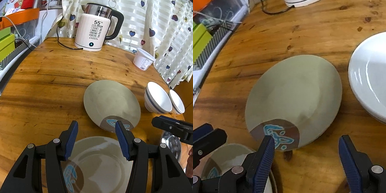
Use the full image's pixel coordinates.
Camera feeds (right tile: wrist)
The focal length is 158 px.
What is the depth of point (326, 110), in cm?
18.7
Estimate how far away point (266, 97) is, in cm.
24.2
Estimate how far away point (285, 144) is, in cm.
18.2
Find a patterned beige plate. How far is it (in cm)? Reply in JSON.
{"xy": [293, 98], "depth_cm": 22.5}
